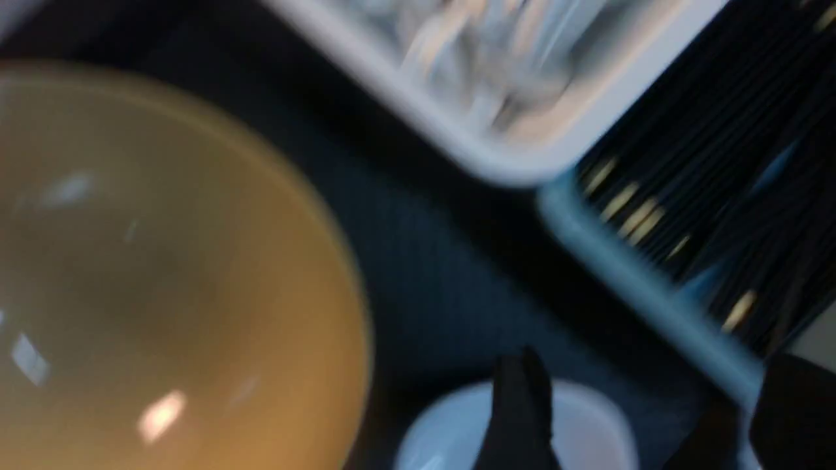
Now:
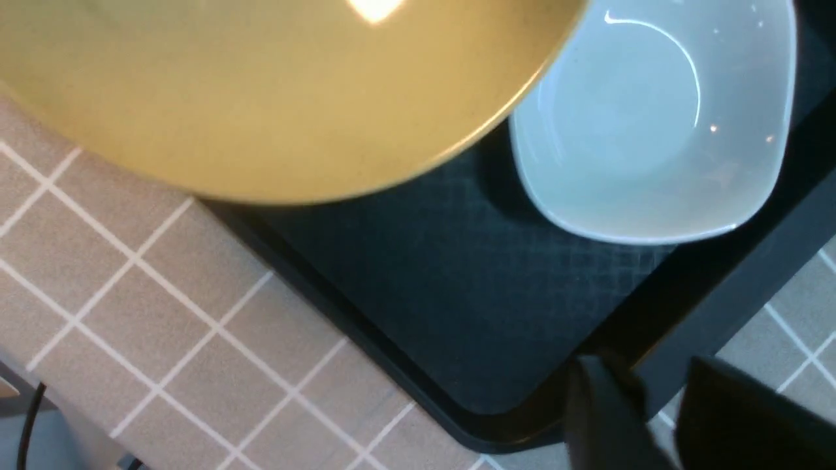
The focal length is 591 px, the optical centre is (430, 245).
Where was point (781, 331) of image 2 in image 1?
out of view
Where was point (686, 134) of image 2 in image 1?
out of view
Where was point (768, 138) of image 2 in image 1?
out of view
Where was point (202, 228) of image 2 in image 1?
out of view
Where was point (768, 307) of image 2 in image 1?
out of view
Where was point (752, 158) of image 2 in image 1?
out of view
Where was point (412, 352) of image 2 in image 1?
out of view
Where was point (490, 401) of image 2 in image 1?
out of view
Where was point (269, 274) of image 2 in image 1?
out of view
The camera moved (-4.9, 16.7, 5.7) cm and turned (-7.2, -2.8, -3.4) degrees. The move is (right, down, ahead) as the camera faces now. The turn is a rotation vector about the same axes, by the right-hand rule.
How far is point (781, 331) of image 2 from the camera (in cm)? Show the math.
Same point in image 1: out of view, so can't triangulate
Depth ~ 32.8 cm
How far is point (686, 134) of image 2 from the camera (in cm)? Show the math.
Same point in image 1: out of view, so can't triangulate
Depth ~ 28.7 cm
